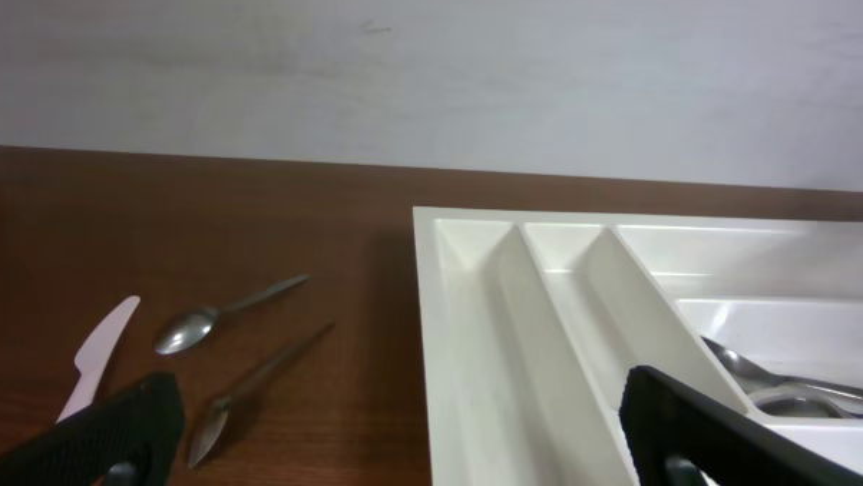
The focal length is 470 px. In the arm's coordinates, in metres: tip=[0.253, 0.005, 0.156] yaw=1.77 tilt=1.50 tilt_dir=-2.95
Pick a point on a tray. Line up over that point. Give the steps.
Tray: pixel (571, 297)
Spot straight below the gripper: below the image
Error right in the image: about 0.156 m
Error up in the image: about 0.255 m
Image right, in the arm's axes = (cos(yaw), sin(yaw)) = (cos(1.77), sin(1.77)) = (-0.198, 0.980)
Image up, in the arm's axes = (-sin(yaw), cos(yaw)) = (-0.980, -0.198)
Move = error right * image right + error up * image up = 0.156 * (-0.198, 0.980) + 0.255 * (-0.980, -0.198) = (-0.281, 0.102) m
Target = tip + move = (0.253, 0.005) + (-0.281, 0.102) = (-0.028, 0.107) m
Distance to move = sqrt((-0.281)^2 + 0.102^2) = 0.299 m
Lined up already (within 0.02 m)? 0.299 >= 0.02, so no
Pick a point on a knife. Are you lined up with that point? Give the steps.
Knife: pixel (93, 354)
Spot straight below the gripper: below the image
Error right in the image: about -0.202 m
Error up in the image: about 0.164 m
Image right, in the arm's axes = (cos(yaw), sin(yaw)) = (cos(1.77), sin(1.77)) = (-0.198, 0.980)
Image up, in the arm's axes = (-sin(yaw), cos(yaw)) = (-0.980, -0.198)
Move = error right * image right + error up * image up = -0.202 * (-0.198, 0.980) + 0.164 * (-0.980, -0.198) = (-0.121, -0.230) m
Target = tip + move = (0.253, 0.005) + (-0.121, -0.230) = (0.132, -0.225) m
Distance to move = sqrt((-0.121)^2 + (-0.230)^2) = 0.260 m
Lined up (within 0.02 m)? 0.260 >= 0.02, so no
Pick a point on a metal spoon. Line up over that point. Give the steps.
Metal spoon: pixel (192, 326)
Spot straight below the gripper: below the image
Error right in the image: about -0.140 m
Error up in the image: about 0.182 m
Image right, in the arm's axes = (cos(yaw), sin(yaw)) = (cos(1.77), sin(1.77)) = (-0.198, 0.980)
Image up, in the arm's axes = (-sin(yaw), cos(yaw)) = (-0.980, -0.198)
Move = error right * image right + error up * image up = -0.140 * (-0.198, 0.980) + 0.182 * (-0.980, -0.198) = (-0.151, -0.173) m
Target = tip + move = (0.253, 0.005) + (-0.151, -0.173) = (0.102, -0.168) m
Distance to move = sqrt((-0.151)^2 + (-0.173)^2) = 0.230 m
Lined up already (within 0.02 m)? 0.230 >= 0.02, so no
